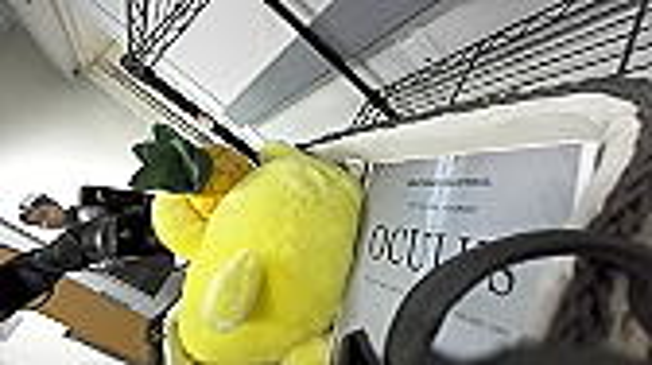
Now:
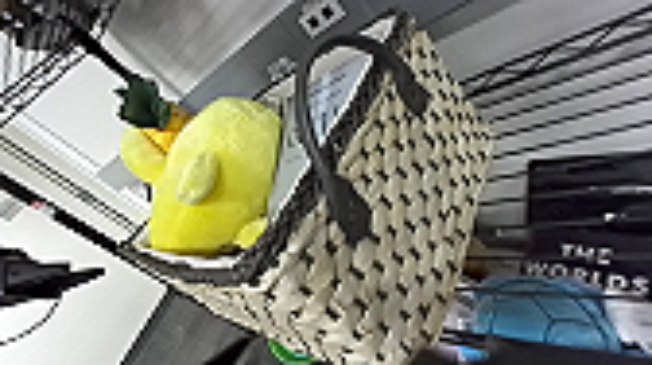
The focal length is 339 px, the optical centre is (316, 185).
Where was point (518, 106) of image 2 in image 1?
out of view
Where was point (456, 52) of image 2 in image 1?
out of view
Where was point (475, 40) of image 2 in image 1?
out of view
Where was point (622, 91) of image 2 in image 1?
out of view
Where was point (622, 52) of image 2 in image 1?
out of view
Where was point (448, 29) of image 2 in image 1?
out of view
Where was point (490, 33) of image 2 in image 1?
out of view
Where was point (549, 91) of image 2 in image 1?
out of view
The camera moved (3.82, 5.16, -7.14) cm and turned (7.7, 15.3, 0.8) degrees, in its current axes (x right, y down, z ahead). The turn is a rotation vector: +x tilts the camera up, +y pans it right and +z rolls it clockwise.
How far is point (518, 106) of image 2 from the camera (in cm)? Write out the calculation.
Match in image 1: out of view, so can't triangulate
Depth ≈ 49.8 cm
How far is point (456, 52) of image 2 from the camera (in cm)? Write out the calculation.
Match in image 1: out of view, so can't triangulate
Depth ≈ 49.0 cm
